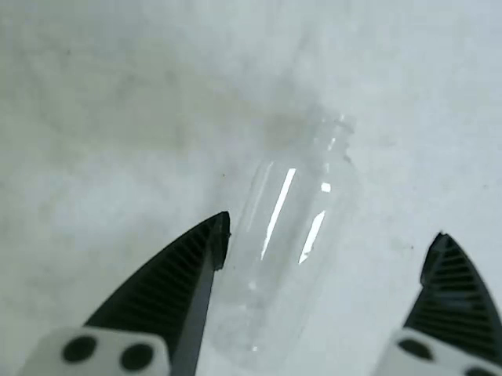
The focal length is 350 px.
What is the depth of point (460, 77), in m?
0.159
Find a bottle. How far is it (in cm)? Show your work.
Pixel: (300, 201)
Edge pixels: (240, 222), (331, 257)
Span in the image = √((331 - 240)² + (257 - 222)²) = 97 px
Physical span ≈ 5.0 cm
Distance = focal length × physical span / span in the image = 350 × 5.0 / 97 = 18.0 cm
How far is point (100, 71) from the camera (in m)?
0.144
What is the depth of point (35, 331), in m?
0.175
